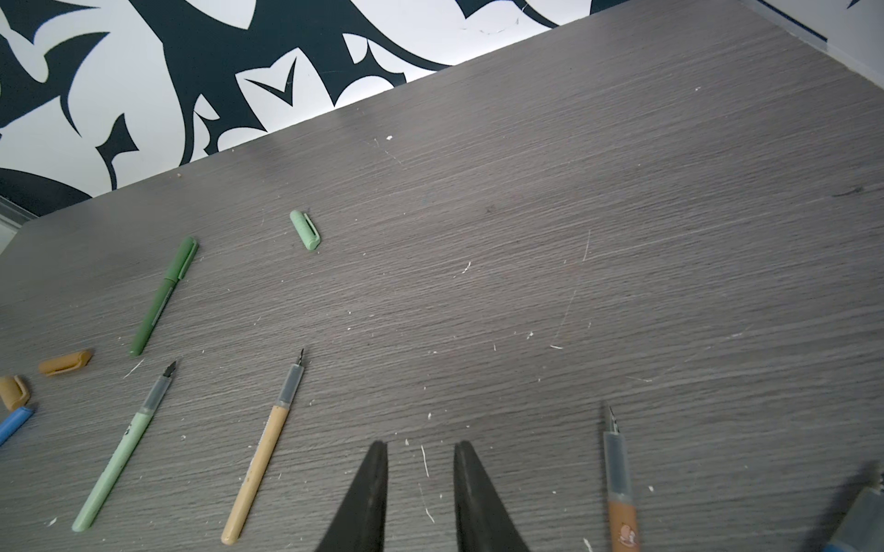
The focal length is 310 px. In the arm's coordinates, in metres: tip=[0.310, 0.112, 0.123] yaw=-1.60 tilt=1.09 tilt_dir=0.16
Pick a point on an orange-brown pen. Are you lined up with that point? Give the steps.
Orange-brown pen: pixel (619, 482)
Where the gripper would land if it went straight down: (482, 477)
Gap right in the image: about 0.072 m
Gap up in the image: about -0.004 m
Image right, in the arm's axes = (cos(yaw), sin(yaw)) = (cos(-1.60), sin(-1.60)) = (-0.029, -1.000)
Image up, in the arm's axes = (-sin(yaw), cos(yaw)) = (1.000, -0.029)
Move = gap right * image right + gap up * image up = 0.072 * (-0.029, -1.000) + (-0.004) * (1.000, -0.029) = (-0.006, -0.072) m
New position = tip + move = (0.310, 0.112) + (-0.006, -0.072) = (0.304, 0.040) m
Distance to move = sqrt((-0.006)^2 + (-0.072)^2) = 0.072 m
Lined up (within 0.02 m)? 0.072 >= 0.02, so no
